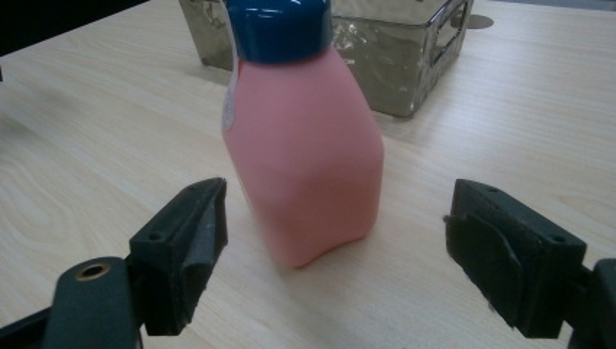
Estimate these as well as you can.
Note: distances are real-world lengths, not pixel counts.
Calculate the distance from pixel column 448, row 172 to pixel column 161, row 322. Roughly 20.4cm in a straight line.
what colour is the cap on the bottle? The cap is dark blue.
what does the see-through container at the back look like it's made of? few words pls Clear plastic or glass
does the bottle at column 305, row 153 sit further than 8cm away from the lens yes
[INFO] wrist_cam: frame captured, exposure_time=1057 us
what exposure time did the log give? The log gives an exposure time of 1057 us.
I want to know how far pixel column 390, row 279 is from the bottle at column 305, row 153. Roughly 9.2cm in a straight line.
Along the viewing direction, how far away is pixel column 448, row 172? About 22.1cm from the camera.
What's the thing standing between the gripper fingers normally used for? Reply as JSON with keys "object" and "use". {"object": "bottle", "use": "holding and pouring liquid"}
